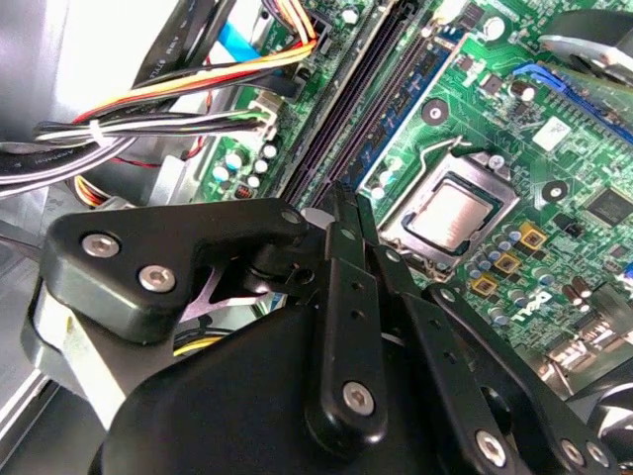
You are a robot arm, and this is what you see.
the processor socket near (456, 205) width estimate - 2.3 inches
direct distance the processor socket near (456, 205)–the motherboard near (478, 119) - 1.6 inches
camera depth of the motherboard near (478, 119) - 7.0 inches
